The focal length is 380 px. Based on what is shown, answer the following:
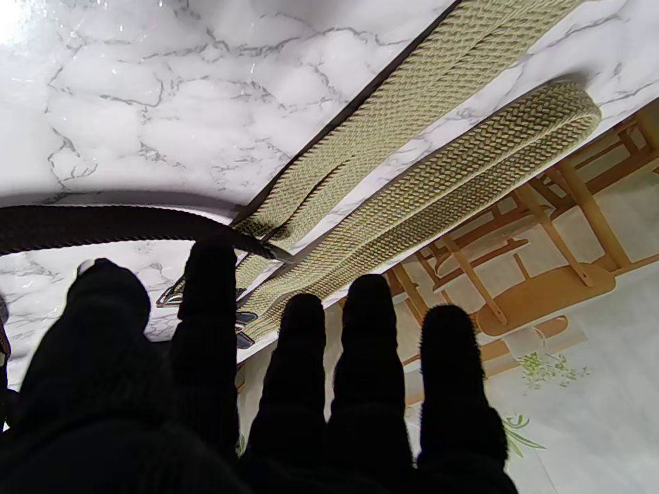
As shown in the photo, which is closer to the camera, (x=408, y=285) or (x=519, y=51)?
(x=519, y=51)

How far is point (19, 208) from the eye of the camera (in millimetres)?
184

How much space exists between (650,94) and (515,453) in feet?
1.480

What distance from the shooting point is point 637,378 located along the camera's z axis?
0.502 meters

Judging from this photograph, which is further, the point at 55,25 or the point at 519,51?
the point at 519,51

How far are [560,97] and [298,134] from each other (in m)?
0.191

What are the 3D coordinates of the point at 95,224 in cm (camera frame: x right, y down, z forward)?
(-13.5, -1.3, 20.2)

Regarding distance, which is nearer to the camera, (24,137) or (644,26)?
(24,137)

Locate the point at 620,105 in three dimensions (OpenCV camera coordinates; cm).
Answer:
(25.4, -12.4, 36.8)

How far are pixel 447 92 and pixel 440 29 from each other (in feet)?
0.154

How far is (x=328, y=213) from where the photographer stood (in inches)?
13.32

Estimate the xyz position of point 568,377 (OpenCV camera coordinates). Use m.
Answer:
(0.316, 0.175, 0.536)

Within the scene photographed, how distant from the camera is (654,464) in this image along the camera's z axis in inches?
18.45

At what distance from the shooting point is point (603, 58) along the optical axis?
296 millimetres

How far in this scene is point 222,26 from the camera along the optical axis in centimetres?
15.8

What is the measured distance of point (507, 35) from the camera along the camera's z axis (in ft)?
0.730

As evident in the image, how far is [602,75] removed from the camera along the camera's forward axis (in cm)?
31.5

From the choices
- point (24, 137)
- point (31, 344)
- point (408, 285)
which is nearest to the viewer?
point (24, 137)

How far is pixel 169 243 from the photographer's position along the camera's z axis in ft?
0.914

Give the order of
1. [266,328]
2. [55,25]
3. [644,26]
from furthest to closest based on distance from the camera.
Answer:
1. [266,328]
2. [644,26]
3. [55,25]

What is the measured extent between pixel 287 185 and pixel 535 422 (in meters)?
0.497

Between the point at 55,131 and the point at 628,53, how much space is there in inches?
14.91

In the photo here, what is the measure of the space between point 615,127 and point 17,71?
27.80 inches
